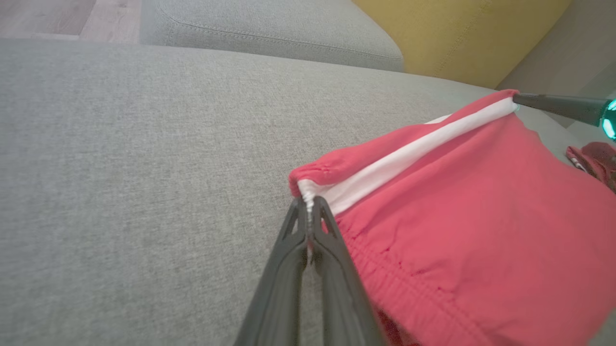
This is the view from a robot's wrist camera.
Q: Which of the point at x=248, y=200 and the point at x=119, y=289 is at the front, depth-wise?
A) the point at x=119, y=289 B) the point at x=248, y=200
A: A) the point at x=119, y=289
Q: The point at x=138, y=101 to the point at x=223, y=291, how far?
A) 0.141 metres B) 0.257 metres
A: A) 0.141 metres
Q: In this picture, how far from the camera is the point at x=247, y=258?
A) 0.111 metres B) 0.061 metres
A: A) 0.111 metres
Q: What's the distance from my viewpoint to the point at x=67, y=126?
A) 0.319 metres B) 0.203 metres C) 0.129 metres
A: C) 0.129 metres
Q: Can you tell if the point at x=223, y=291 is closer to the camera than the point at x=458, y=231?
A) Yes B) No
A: A) Yes
